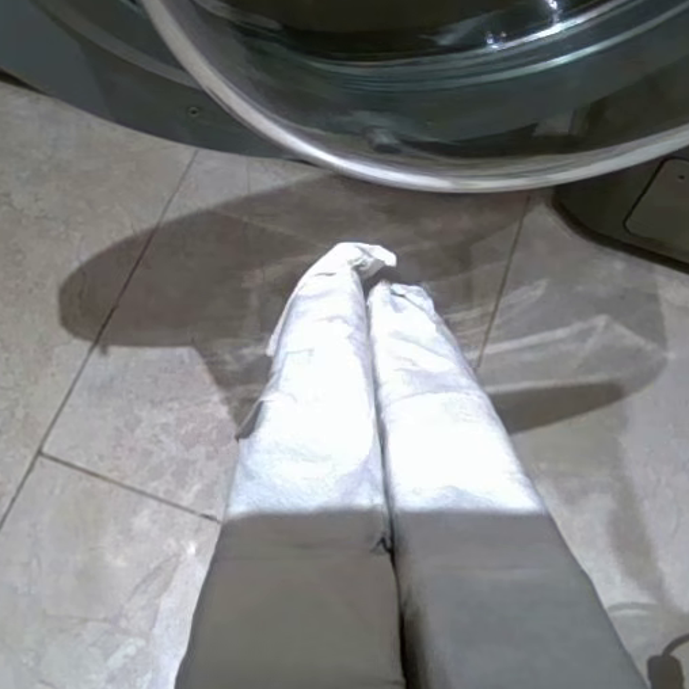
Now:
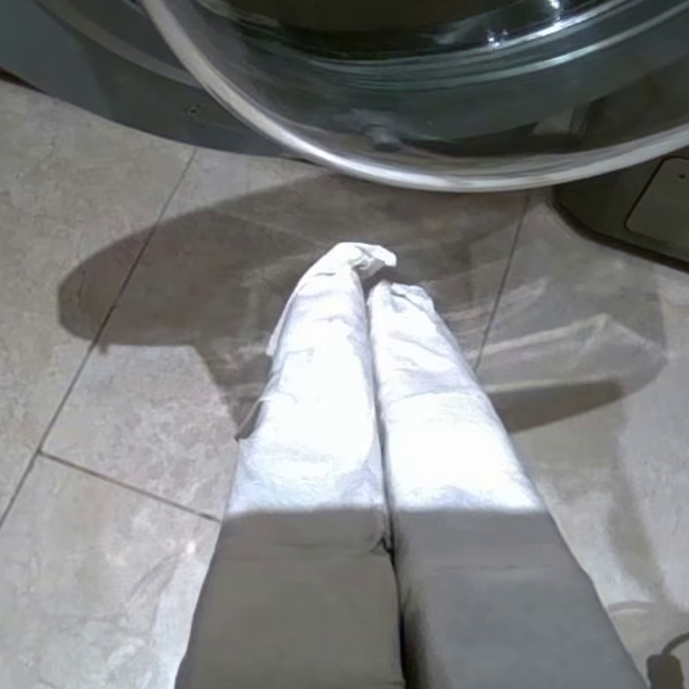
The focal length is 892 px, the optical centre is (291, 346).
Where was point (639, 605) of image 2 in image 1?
[639, 606]
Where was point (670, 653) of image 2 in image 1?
[670, 653]
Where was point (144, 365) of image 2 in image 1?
[145, 366]
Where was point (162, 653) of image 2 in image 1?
[162, 654]
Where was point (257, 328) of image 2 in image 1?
[258, 329]
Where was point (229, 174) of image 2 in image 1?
[230, 175]
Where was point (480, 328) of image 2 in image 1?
[481, 329]
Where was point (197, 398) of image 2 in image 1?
[197, 398]
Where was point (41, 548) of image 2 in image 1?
[42, 549]
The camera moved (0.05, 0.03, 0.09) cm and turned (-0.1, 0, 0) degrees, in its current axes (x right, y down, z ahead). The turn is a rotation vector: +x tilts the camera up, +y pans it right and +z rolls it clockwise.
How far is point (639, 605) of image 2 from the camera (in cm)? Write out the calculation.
Match in image 1: (639, 606)
Lens distortion: small
Corrected for the turn = (639, 606) rotated by (0.1, 0, 0) degrees = (639, 604)
Shift in y = 604 − 605 = -1 px, too small to triangulate
Depth ≈ 73.1 cm
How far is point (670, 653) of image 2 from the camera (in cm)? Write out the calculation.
Match in image 1: (670, 653)
Lens distortion: small
Corrected for the turn = (670, 653) rotated by (0.1, 0, 0) degrees = (670, 651)
Shift in y = 651 − 653 = -2 px, too small to triangulate
Depth ≈ 71.4 cm
